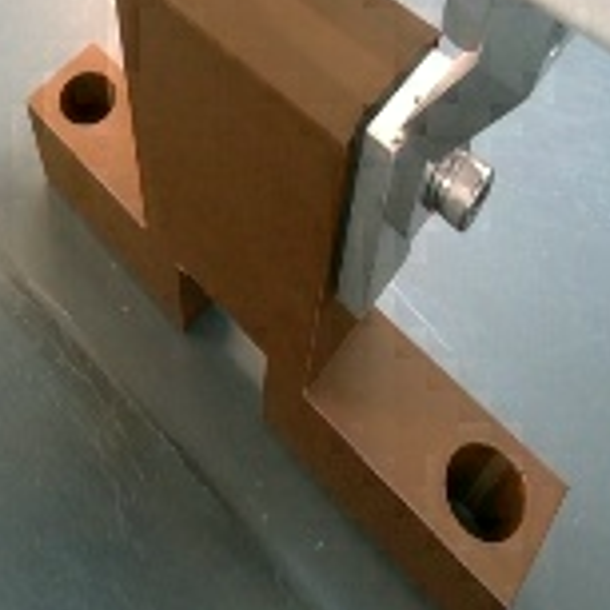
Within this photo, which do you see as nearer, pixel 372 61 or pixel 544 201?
pixel 372 61

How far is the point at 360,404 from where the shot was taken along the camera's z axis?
0.17 meters

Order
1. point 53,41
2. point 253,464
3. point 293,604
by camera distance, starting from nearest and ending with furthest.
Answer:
point 293,604 → point 253,464 → point 53,41

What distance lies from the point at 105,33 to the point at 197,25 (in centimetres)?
15.9

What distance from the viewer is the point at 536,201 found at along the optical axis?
0.24 meters

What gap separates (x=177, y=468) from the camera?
16.9cm

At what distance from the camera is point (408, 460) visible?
0.530 ft

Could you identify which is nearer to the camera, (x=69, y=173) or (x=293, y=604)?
(x=293, y=604)

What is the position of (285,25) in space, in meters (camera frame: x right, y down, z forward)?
(-0.004, -0.040, 0.118)

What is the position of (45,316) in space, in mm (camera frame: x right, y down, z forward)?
(-85, 3, 196)

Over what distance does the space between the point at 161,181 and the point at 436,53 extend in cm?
7.3

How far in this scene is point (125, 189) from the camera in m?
0.19

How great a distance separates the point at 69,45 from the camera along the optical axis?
0.820 feet

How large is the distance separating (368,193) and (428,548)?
3.07 inches

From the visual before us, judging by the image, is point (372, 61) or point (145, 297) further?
point (145, 297)

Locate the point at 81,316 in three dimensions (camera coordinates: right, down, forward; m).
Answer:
(-0.075, 0.003, 0.202)

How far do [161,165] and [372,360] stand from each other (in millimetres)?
69

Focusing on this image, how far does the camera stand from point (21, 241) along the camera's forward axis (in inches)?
8.30

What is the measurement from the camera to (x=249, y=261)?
0.15 metres

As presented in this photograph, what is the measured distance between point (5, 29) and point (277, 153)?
191 millimetres

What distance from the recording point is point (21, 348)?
17.3 centimetres

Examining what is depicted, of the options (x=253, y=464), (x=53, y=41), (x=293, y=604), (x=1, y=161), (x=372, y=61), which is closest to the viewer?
(x=372, y=61)

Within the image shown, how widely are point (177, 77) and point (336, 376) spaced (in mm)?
73
